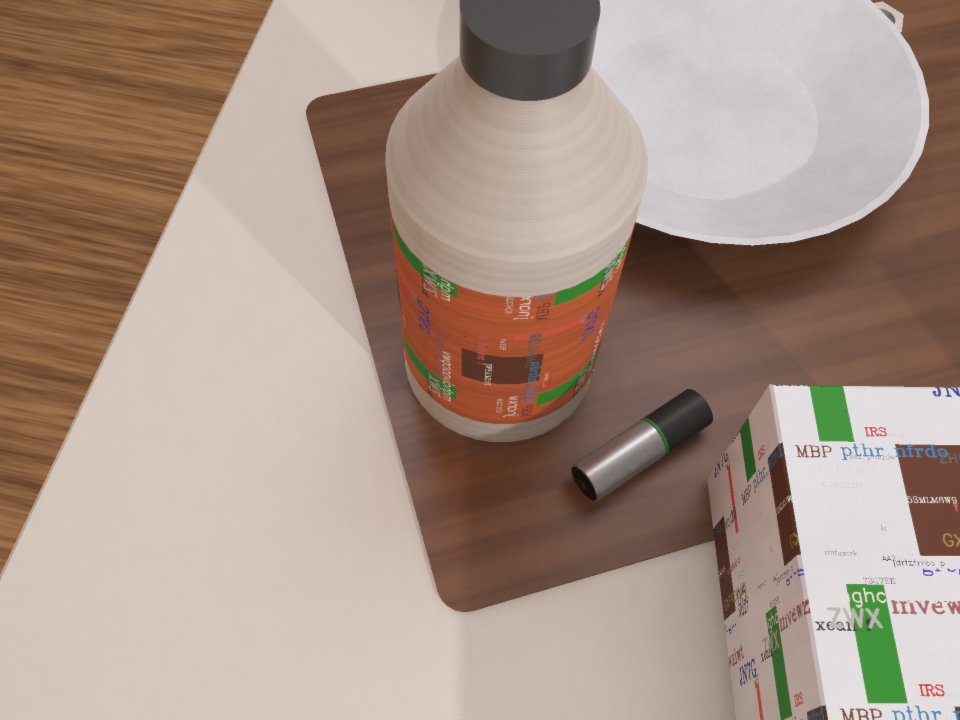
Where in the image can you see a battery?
[641, 444]

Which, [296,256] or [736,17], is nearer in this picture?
[296,256]

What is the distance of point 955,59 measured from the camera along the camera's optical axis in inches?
16.16

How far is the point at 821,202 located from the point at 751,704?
0.188 metres

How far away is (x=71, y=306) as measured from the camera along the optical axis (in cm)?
108.4

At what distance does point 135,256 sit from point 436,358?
3.080 ft

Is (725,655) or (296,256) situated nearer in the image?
(725,655)

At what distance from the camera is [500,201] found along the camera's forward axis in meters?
0.216

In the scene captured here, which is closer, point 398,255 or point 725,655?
point 398,255

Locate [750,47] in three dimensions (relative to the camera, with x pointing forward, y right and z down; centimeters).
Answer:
(40.5, 11.8, -13.6)

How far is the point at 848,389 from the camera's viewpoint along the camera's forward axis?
9.82 inches

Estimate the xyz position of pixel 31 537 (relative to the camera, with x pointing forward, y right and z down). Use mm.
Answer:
(299, -144, 57)

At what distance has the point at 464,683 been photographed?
0.922ft

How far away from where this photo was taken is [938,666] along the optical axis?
0.707 ft

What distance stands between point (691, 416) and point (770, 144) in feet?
0.448

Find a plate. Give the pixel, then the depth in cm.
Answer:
(764, 112), 38.7 cm

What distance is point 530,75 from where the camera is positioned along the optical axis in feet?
0.640

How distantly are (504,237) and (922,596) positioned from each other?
132mm

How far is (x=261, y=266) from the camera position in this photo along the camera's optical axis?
0.351 m
